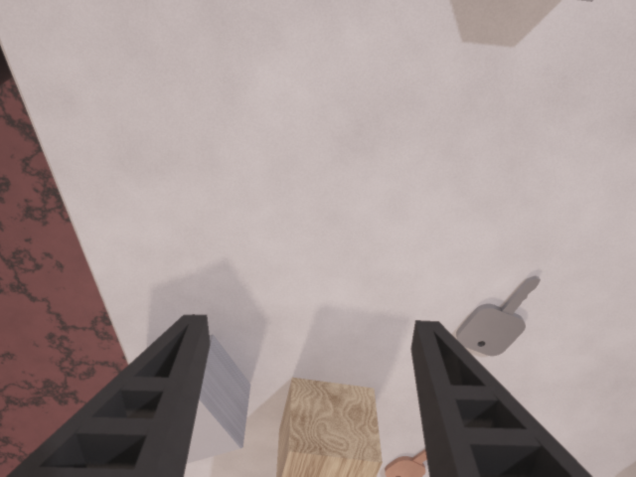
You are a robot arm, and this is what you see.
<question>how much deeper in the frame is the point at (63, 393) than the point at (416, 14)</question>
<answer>117.1 cm</answer>
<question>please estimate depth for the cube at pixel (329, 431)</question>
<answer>27.0 cm</answer>
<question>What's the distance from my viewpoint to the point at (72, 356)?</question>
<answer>129.0 cm</answer>
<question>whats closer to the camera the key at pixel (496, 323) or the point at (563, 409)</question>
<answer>the key at pixel (496, 323)</answer>
